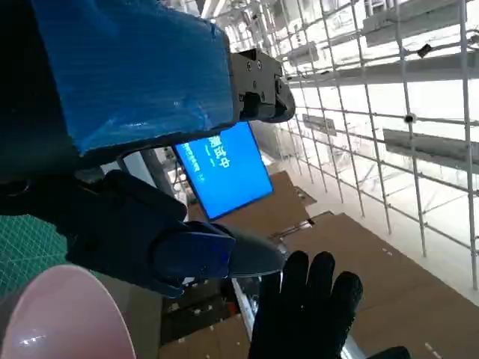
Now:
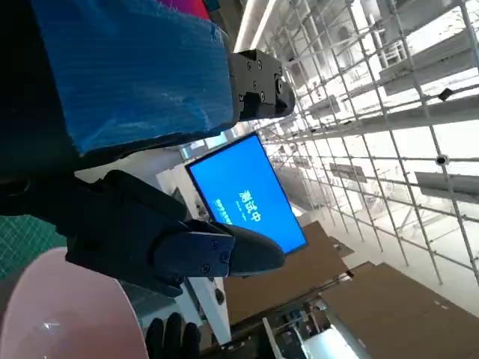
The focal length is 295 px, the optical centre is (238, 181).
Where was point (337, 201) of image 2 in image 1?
[305, 152]
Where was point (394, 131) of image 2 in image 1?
[369, 85]
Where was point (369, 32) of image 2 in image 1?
out of view
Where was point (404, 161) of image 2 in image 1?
[374, 117]
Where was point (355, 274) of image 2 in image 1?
[316, 222]
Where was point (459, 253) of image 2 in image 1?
[410, 207]
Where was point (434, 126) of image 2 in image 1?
[408, 84]
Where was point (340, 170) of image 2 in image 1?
[312, 121]
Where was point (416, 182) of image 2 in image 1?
[383, 138]
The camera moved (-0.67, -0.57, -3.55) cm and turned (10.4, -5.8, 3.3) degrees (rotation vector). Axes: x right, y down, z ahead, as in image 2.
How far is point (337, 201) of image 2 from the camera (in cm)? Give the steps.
In image 1: (305, 152)
Lens distortion: small
Without the rotation = (305, 152) rotated by (-10.4, 5.8, -3.3) degrees = (337, 201)
Shift in x = 337 - 337 = 0 px, too small to triangulate
Estimated depth ≈ 495.7 cm
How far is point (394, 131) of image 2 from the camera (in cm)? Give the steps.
In image 1: (369, 85)
Lens distortion: small
Without the rotation = (369, 85) rotated by (-10.4, 5.8, -3.3) degrees = (395, 130)
Shift in x = 395 - 394 = 1 px, too small to triangulate
Estimated depth ≈ 337.9 cm
